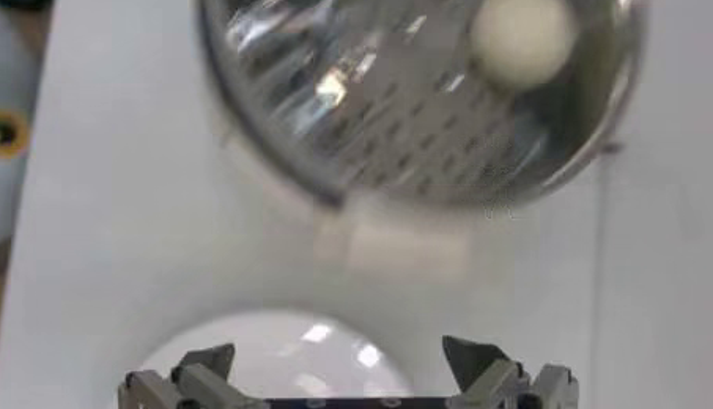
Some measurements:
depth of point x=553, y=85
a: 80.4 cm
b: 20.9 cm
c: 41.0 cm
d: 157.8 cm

c

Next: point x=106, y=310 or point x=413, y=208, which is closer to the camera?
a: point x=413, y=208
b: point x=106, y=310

a

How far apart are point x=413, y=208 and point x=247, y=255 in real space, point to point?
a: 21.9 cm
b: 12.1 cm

a

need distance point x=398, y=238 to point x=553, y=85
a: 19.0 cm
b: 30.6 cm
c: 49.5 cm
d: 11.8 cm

a

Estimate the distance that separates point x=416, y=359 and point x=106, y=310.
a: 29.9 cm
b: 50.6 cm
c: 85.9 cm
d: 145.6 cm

a

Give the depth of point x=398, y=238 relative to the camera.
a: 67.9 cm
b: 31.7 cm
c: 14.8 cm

b

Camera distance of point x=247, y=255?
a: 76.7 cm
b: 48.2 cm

b

